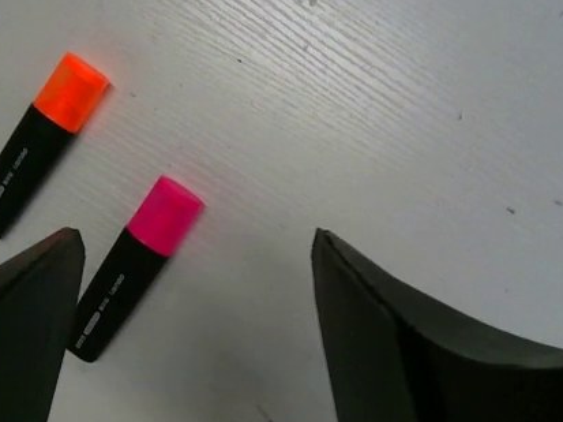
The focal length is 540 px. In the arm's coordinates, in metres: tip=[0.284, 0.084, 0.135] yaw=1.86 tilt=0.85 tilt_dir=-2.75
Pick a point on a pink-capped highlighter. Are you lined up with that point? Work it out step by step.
Pink-capped highlighter: pixel (169, 211)
Going straight down, the gripper lands at: (235, 204)
Gap right in the image ~ -0.031 m
Gap up in the image ~ -0.002 m
Image right, in the arm's axes = (cos(yaw), sin(yaw)) = (cos(1.86), sin(1.86)) = (-0.285, 0.958)
Image up, in the arm's axes = (-sin(yaw), cos(yaw)) = (-0.958, -0.285)
Move = gap right * image right + gap up * image up = -0.031 * (-0.285, 0.958) + (-0.002) * (-0.958, -0.285) = (0.011, -0.029) m
New position = tip + move = (0.284, 0.084) + (0.011, -0.029) = (0.295, 0.055) m
Length of the move = sqrt(0.011**2 + (-0.029)**2) = 0.031 m
Lined up (within 0.02 m)? 0.031 >= 0.02, so no
